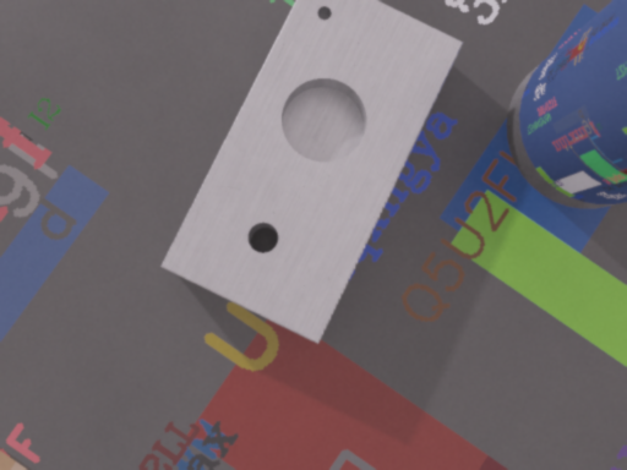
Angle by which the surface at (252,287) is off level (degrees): 0°
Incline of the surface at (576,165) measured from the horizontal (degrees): 90°
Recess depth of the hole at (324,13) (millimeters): 7 millimeters
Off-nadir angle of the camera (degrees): 5°
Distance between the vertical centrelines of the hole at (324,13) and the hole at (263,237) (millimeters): 87 millimeters
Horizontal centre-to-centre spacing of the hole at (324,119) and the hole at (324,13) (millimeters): 40 millimeters
